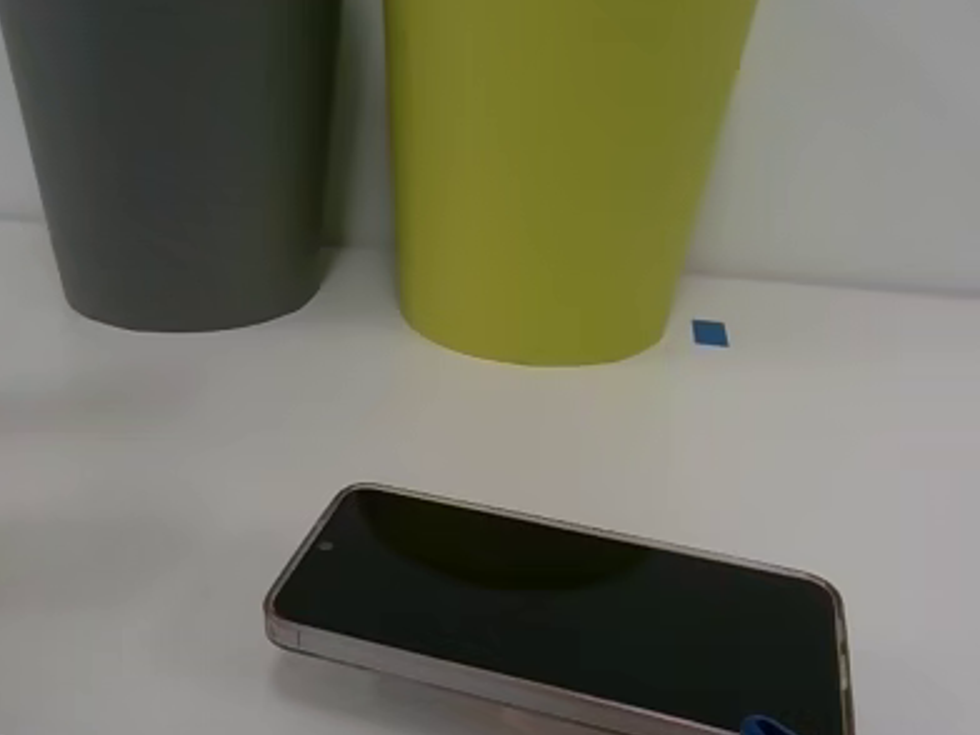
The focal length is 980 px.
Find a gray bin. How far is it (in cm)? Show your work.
Location: (173, 78)
Opposite edges: (17, 94), (332, 99)
Size in pixels = √((332 - 17)² + (99 - 94)²) = 315 px
Actual size ≈ 16.8 cm
Depth = focal length × actual size / size in pixels = 980 × 16.8 / 315 = 52.3 cm
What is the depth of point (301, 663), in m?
0.32
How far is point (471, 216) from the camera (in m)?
0.49
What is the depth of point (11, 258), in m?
0.66
